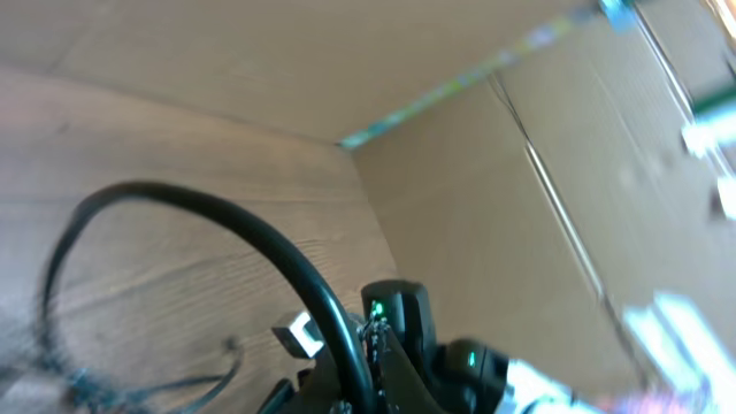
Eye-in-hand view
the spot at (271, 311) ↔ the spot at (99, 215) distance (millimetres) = 265
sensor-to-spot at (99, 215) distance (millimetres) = 410
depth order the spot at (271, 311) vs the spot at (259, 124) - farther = spot at (259, 124)
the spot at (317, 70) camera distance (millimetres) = 657
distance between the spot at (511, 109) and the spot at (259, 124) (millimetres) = 587
